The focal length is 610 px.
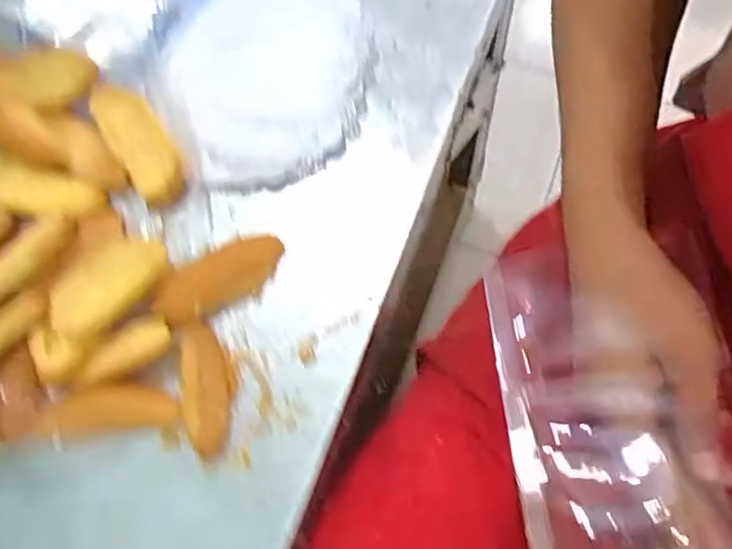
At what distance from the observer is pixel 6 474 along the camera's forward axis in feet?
1.256

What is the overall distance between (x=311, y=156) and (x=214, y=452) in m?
0.212

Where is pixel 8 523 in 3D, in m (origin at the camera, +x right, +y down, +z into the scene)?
(-0.222, 0.154, 0.379)

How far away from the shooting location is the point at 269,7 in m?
0.481

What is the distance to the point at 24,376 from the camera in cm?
39.0

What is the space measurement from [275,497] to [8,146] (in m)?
0.318

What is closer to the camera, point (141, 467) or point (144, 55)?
point (141, 467)

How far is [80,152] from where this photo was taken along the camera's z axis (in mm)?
453

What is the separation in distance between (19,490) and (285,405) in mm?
173

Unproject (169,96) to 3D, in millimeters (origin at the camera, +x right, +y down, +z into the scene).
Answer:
(-147, -133, 455)

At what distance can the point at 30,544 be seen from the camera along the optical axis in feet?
1.241

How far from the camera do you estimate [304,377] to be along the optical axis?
401 millimetres

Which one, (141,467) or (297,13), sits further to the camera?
(297,13)

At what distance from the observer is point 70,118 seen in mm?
466

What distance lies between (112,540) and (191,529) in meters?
0.050

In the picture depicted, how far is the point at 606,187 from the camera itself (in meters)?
0.306

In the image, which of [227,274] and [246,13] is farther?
[246,13]

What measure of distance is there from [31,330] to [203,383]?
0.376 feet

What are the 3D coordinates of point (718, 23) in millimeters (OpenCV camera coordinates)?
(269, -192, 467)

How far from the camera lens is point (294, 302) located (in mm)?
419

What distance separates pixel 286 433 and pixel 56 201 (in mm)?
232
